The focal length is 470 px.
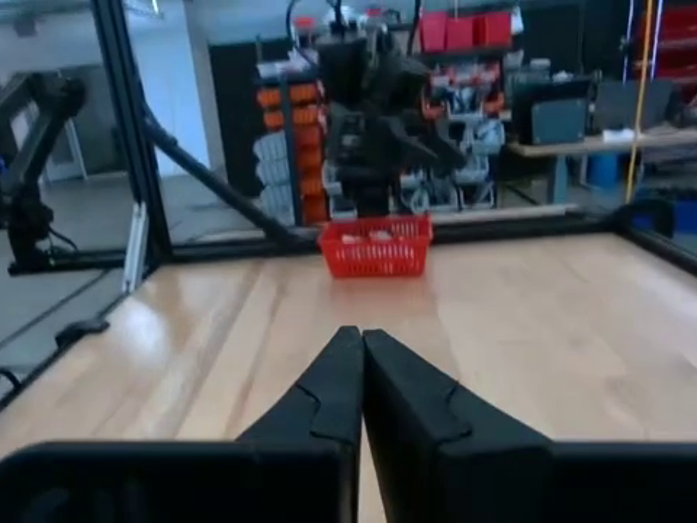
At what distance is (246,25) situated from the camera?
3.765 m

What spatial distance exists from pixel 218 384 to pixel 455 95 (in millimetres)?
1790

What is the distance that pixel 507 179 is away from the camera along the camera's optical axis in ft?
7.045

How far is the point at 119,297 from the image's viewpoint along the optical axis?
2.220 feet

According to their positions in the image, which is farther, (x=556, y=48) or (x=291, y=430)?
(x=556, y=48)

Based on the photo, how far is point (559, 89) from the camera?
1.923 m

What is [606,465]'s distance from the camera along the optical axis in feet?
0.121

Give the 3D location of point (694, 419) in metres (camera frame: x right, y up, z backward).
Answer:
(0.263, -0.120, -0.378)

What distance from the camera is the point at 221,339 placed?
1.750 feet

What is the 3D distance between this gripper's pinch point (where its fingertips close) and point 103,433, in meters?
0.371

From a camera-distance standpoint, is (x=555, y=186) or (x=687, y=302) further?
(x=555, y=186)

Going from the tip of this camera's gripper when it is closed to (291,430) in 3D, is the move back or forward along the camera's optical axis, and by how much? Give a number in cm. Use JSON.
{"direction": "back", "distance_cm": 4.9}

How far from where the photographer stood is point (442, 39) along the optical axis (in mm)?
1875

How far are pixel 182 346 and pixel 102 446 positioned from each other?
1.709 ft

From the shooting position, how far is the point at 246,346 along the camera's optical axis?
1.679ft

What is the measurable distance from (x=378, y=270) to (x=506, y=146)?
1.605m

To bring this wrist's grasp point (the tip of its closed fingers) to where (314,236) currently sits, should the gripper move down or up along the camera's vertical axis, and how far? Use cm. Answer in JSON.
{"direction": "up", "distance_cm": 6.2}

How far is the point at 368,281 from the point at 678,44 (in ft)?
12.522

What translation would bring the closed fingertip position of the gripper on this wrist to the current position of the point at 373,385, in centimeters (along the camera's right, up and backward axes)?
(0.2, -0.3, 2.3)

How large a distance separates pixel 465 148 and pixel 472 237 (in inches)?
52.12

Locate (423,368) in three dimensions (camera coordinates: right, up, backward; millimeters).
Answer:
(13, -18, -83)

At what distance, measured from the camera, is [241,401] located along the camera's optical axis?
42.2 cm

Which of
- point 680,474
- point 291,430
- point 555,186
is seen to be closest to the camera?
point 680,474

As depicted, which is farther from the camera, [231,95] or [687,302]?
[231,95]

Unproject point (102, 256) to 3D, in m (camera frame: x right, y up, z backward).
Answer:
(-0.429, 0.009, -0.794)

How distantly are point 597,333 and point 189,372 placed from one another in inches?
16.53

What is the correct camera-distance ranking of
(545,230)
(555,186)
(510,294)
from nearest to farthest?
1. (510,294)
2. (545,230)
3. (555,186)
